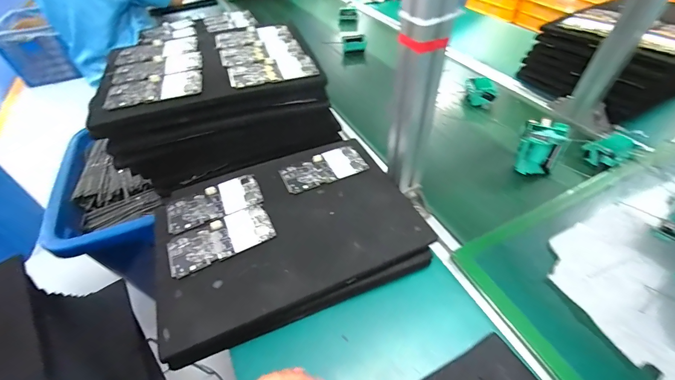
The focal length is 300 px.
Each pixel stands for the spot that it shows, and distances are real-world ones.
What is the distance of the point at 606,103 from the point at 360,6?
2.741 feet

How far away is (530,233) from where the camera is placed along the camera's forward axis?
43.2 centimetres

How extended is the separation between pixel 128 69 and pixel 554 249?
27.15 inches

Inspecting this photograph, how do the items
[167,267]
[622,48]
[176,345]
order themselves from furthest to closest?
[622,48] → [167,267] → [176,345]

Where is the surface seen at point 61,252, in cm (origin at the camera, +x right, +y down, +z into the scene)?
(-52.0, 11.7, 57.0)

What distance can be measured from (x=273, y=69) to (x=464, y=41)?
1323mm

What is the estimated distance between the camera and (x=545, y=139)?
19.61 inches

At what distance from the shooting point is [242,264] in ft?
1.246

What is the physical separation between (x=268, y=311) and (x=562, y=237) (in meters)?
0.404

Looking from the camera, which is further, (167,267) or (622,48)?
(622,48)

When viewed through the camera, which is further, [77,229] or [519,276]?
[77,229]

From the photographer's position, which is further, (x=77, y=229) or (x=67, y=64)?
(x=67, y=64)

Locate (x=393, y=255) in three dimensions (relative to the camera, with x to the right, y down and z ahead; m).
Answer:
(0.071, 0.082, 0.382)

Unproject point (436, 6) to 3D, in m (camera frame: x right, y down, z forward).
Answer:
(0.094, -0.174, 0.287)

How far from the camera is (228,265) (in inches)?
14.99

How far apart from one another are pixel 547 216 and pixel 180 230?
0.539 meters

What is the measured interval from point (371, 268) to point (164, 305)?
24.7cm

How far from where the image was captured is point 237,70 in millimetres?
478

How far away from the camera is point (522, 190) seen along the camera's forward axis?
549mm

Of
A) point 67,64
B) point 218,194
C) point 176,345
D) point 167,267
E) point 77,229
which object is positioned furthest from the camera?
point 67,64

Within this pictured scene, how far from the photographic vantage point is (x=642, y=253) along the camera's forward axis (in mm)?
392

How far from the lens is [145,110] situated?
1.383 feet

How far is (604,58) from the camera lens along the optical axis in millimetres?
531
